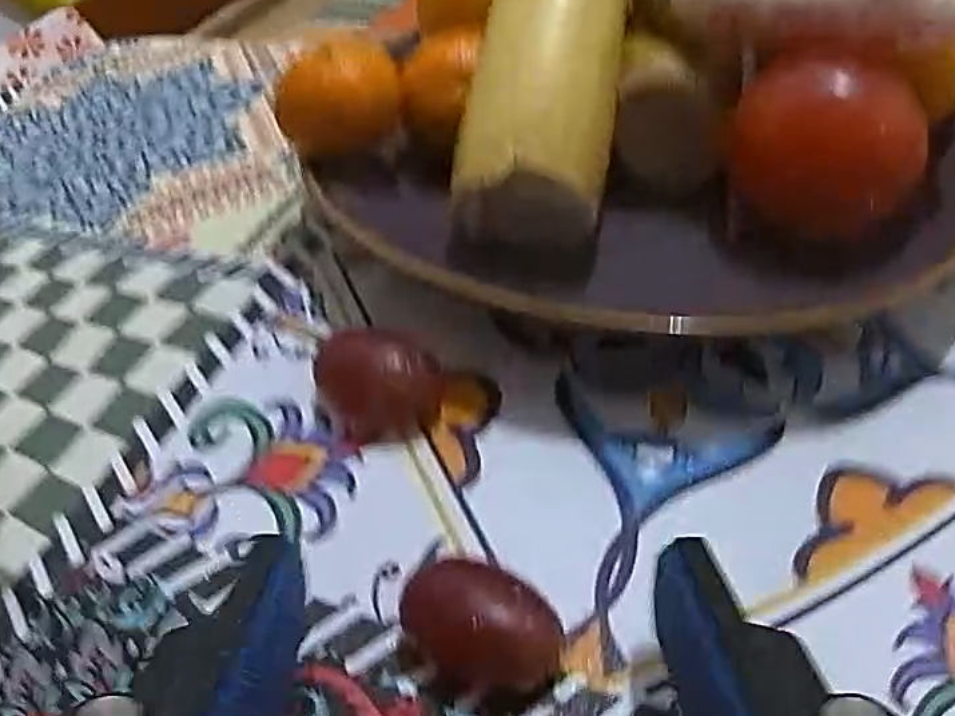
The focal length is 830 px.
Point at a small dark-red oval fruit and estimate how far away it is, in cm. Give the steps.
Location: (481, 625)
Edge pixels: (399, 618), (560, 632)
Span in pixels = √((560 − 399)² + (632 − 618)²) = 162 px
Physical span ≈ 2.6 cm
Distance from the camera = focal length × physical span / span in pixels = 830 × 2.6 / 162 = 13.3 cm
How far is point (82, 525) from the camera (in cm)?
16.2
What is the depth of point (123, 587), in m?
0.150
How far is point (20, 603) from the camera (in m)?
0.147
